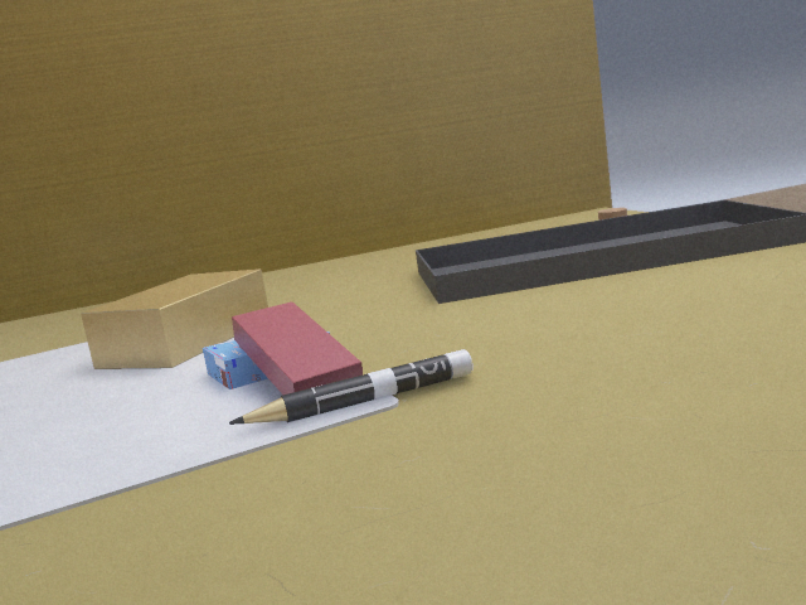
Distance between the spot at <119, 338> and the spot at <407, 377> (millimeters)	276
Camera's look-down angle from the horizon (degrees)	12
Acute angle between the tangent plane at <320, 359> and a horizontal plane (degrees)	14
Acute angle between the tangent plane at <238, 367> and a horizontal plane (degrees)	90
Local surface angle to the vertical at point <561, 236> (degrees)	0
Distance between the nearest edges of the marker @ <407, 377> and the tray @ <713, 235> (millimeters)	209
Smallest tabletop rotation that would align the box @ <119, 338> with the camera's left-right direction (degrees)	66
